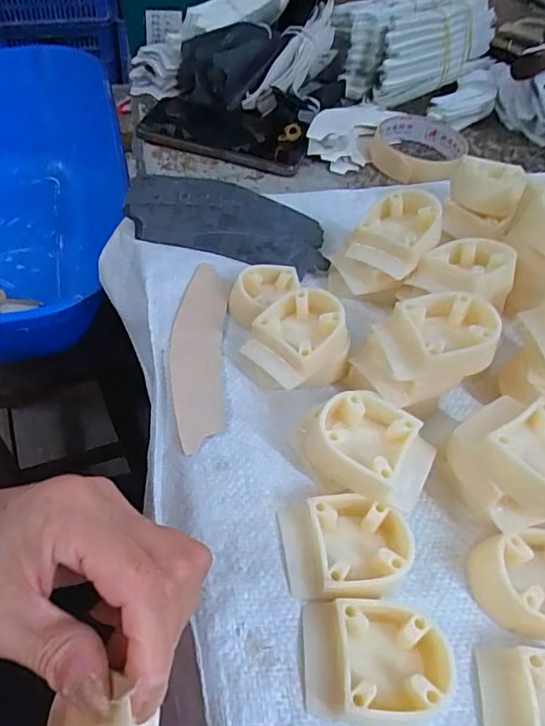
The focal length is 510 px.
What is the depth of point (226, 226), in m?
0.40
